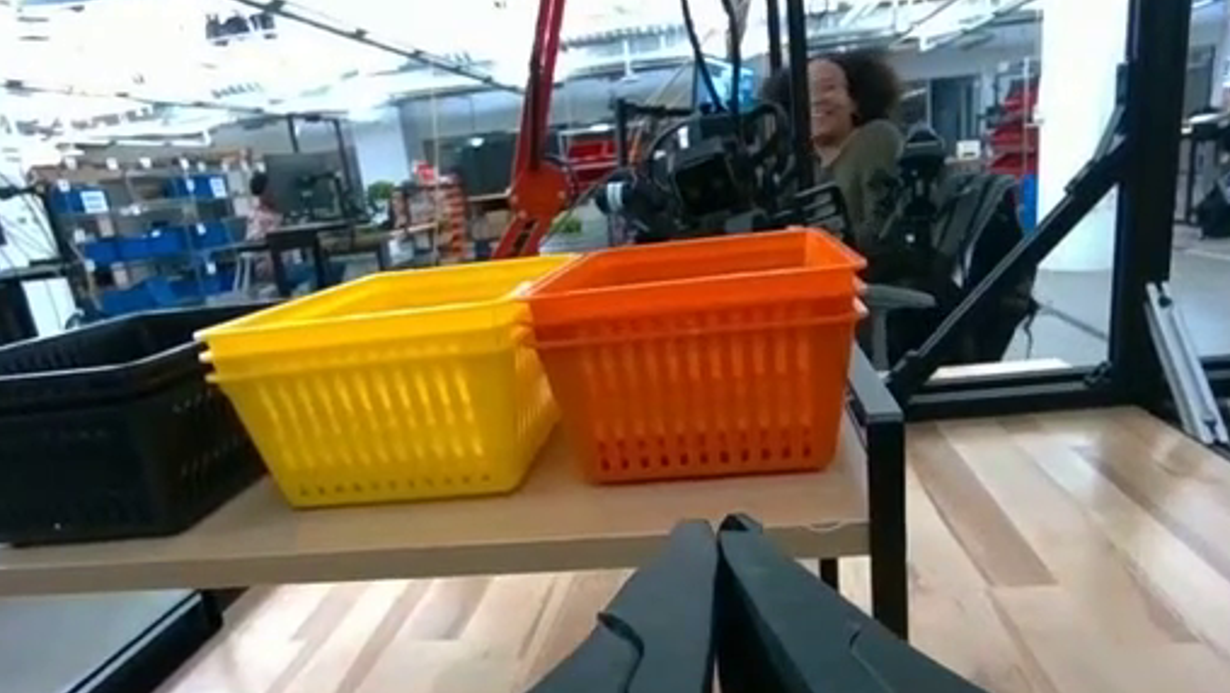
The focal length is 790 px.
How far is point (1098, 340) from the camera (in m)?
0.824
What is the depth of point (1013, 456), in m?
0.657
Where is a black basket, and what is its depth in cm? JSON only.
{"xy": [69, 439], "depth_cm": 27.4}
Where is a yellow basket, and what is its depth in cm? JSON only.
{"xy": [381, 376], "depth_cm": 27.2}
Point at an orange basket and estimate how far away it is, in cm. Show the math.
Pixel: (691, 330)
Opposite edges: (548, 374), (851, 345)
Apparent span = sqrt((851 - 548)^2 + (374 - 345)^2) = 304 px
Actual span ≈ 10.4 cm
Depth = focal length * actual span / apparent span = 790 * 10.4 / 304 = 27.0 cm
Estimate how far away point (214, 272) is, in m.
4.478
